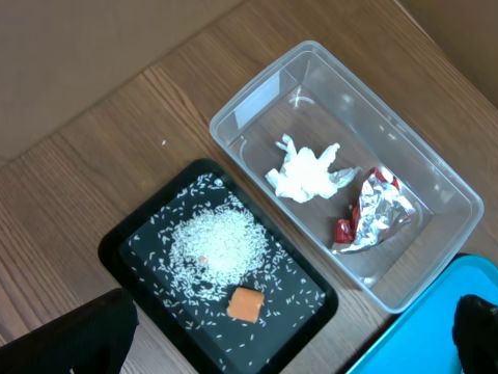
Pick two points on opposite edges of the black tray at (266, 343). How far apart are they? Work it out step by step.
Real size ≈ 19.8 cm
Edge pixels: (162, 331), (275, 227)
Size in pixels = sqrt((275 - 162)^2 + (331 - 227)^2) = 154 px
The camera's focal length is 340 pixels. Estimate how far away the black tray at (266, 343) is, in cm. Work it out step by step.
Depth = focal length * real size / size in pixels = 340 * 19.8 / 154 = 43.7 cm
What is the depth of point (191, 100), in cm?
50.3
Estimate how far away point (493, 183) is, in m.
0.531
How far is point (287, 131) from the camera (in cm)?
51.0
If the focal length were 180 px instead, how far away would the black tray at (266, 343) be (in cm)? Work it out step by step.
Depth = focal length * real size / size in pixels = 180 * 19.8 / 154 = 23.1 cm
